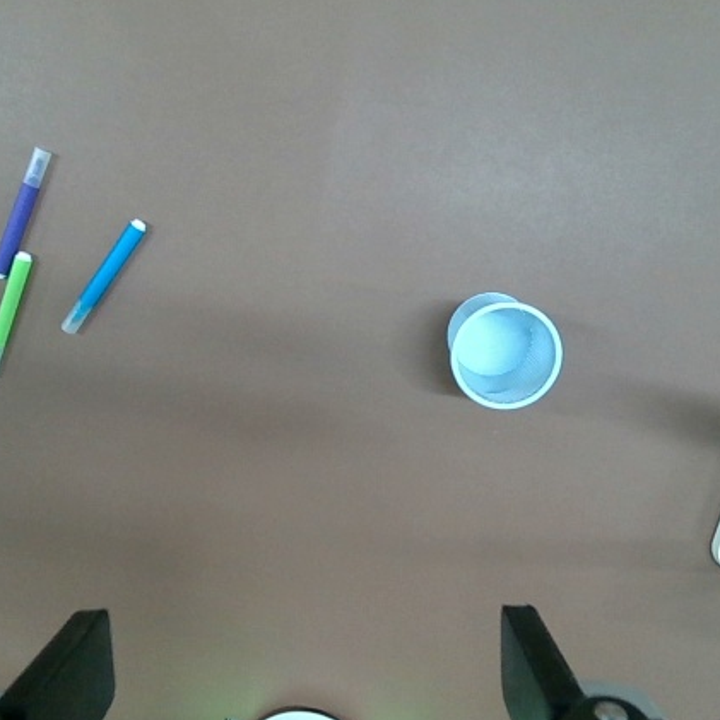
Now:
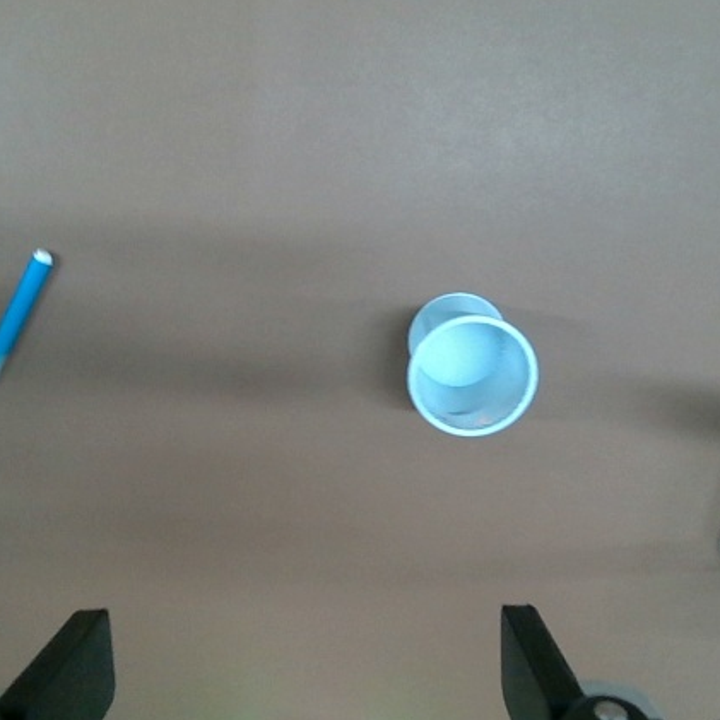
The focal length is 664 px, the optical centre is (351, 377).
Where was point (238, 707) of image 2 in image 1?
[252, 664]
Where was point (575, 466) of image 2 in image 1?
[585, 459]
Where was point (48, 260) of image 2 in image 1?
[143, 227]
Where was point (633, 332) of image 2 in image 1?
[645, 342]
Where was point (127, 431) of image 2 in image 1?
[188, 389]
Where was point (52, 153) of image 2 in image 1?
[160, 138]
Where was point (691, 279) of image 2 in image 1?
[699, 300]
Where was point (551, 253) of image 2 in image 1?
[579, 266]
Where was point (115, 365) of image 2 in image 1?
[186, 327]
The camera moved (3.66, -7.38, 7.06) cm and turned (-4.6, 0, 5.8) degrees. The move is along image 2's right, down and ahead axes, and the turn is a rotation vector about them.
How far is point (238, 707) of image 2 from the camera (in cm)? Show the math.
In image 1: (252, 664)
Lens distortion: small
Without the rotation = (252, 664) rotated by (4.6, 0, -5.8) degrees = (281, 611)
Disparity in y = 611 − 707 = -96 px
Pixels from centre = 611 − 377 = 234 px
Depth = (focal length × move down − pixels from centre × move ahead) ÷ disparity = (664 × (-7.38) − 234 × 7.06) ÷ (-96) = (-4900.32 − 1652.04) ÷ (-96) = -6552.36 ÷ (-96) = 68.3 cm
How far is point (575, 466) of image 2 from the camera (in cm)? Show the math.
In image 1: (585, 459)
Lens distortion: small
Without the rotation = (585, 459) rotated by (4.6, 0, -5.8) degrees = (588, 382)
Disparity in y = 382 − 466 = -84 px
Pixels from centre = 382 − 377 = 5 px
Depth = (focal length × move down − pixels from centre × move ahead) ÷ disparity = (664 × (-7.38) − 5 × 7.06) ÷ (-84) = (-4900.32 − 35.3) ÷ (-84) = -4935.62 ÷ (-84) = 58.8 cm
